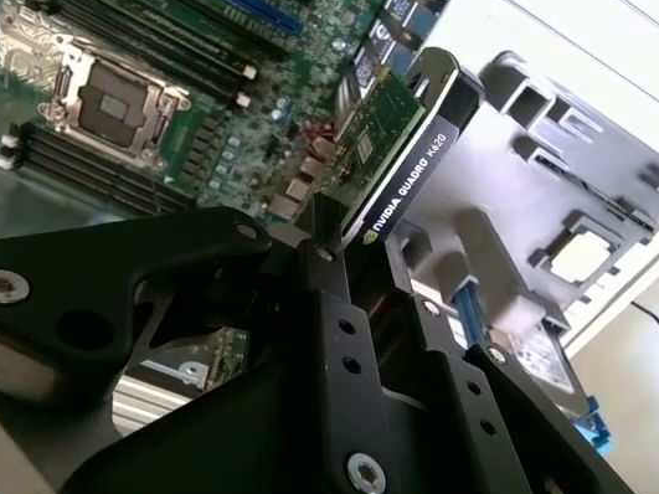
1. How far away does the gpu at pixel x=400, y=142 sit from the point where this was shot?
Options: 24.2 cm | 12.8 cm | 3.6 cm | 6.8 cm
12.8 cm
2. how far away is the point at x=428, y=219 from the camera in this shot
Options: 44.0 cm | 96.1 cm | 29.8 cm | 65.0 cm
44.0 cm
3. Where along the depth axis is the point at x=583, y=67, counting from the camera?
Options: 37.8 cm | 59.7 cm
37.8 cm
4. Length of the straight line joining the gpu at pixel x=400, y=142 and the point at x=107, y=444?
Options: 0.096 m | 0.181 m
0.096 m
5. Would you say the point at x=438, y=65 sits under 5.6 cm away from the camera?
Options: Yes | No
No
